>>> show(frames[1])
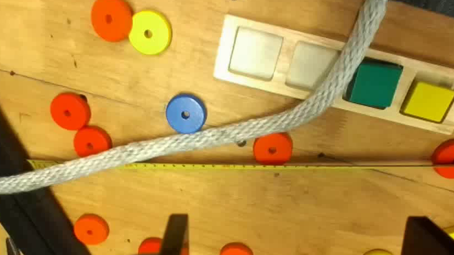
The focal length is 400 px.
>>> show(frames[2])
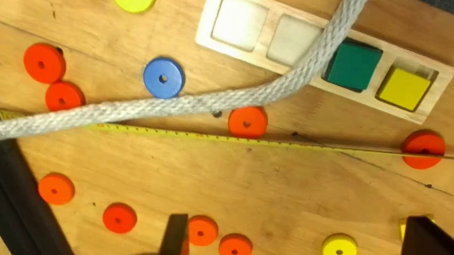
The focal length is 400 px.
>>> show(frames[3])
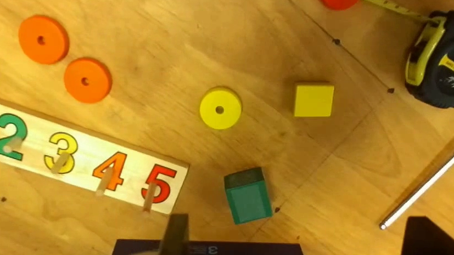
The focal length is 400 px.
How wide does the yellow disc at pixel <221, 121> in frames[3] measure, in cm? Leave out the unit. 3.6
